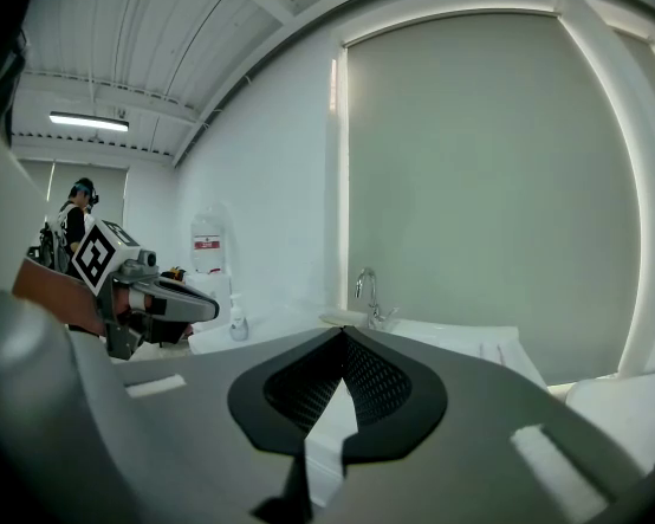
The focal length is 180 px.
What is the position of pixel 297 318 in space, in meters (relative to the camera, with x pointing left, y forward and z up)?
(0.137, 0.796, -0.255)

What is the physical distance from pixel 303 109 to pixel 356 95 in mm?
317

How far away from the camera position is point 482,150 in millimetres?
464

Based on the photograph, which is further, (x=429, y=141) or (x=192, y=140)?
(x=192, y=140)

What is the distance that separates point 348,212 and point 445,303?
60.9 cm

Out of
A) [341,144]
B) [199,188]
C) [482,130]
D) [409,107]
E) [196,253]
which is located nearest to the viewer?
[482,130]

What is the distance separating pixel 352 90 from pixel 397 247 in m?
0.946

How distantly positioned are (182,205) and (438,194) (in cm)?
308.4

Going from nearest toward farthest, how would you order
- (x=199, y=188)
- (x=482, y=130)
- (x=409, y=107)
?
(x=482, y=130) → (x=409, y=107) → (x=199, y=188)

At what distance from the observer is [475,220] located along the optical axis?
53.0cm

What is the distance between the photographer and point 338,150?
0.802 metres

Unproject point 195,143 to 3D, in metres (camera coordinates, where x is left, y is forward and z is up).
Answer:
(1.956, 1.963, 1.627)

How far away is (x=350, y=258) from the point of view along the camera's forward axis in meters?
0.878

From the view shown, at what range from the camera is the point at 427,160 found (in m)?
0.605

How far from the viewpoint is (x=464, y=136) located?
495 millimetres

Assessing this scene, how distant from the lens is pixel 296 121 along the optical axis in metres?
0.827

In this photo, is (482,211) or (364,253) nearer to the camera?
(482,211)

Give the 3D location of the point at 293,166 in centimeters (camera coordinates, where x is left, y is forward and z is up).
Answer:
(18.5, 85.1, 49.5)

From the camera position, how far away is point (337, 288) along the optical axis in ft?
2.857

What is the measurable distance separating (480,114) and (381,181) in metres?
0.545

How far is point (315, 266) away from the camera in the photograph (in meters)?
0.814

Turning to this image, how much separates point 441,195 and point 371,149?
15.96 inches

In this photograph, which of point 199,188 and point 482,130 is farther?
point 199,188
